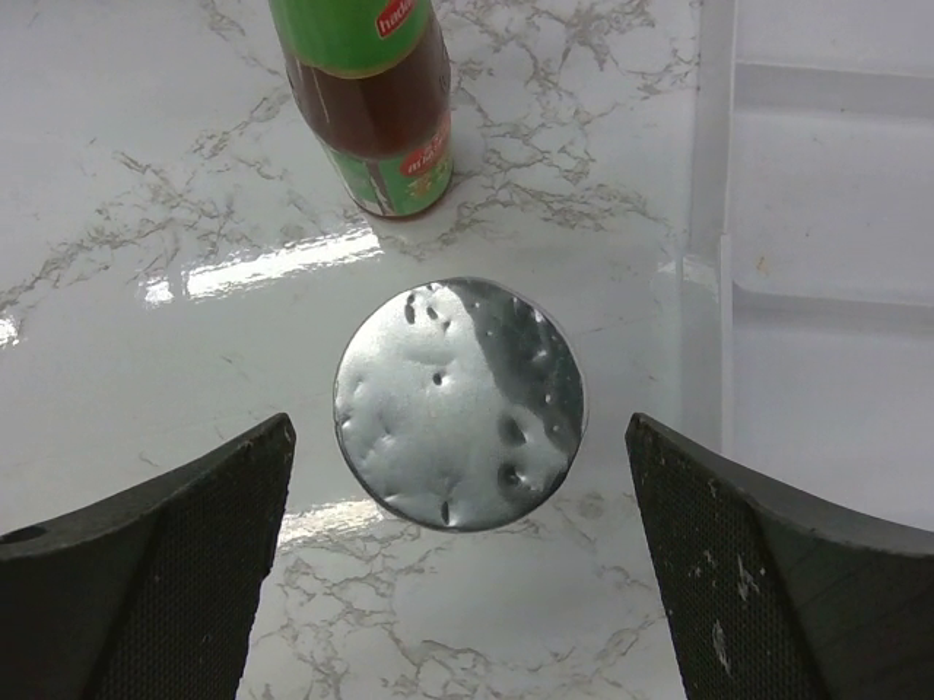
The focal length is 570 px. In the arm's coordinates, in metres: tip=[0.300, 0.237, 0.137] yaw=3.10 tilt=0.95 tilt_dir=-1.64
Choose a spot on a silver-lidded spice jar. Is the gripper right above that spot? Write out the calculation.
Silver-lidded spice jar: at (460, 401)
Going straight down, the gripper lands at: (457, 430)
Gap right in the image ≈ 0.001 m
Gap up in the image ≈ 0.008 m
Image right, in the arm's axes = (cos(yaw), sin(yaw)) = (cos(3.10), sin(3.10)) = (-0.999, 0.042)
Image up, in the arm's axes = (-sin(yaw), cos(yaw)) = (-0.042, -0.999)
Move = gap right × image right + gap up × image up = 0.001 × (-0.999, 0.042) + 0.008 × (-0.042, -0.999) = (-0.001, -0.008) m
Target = tip + move = (0.300, 0.237) + (-0.001, -0.008) = (0.299, 0.229) m
Distance to move = √((-0.001)² + (-0.008)²) = 0.008 m
Lined up (within 0.02 m)? 0.008 < 0.02, so yes
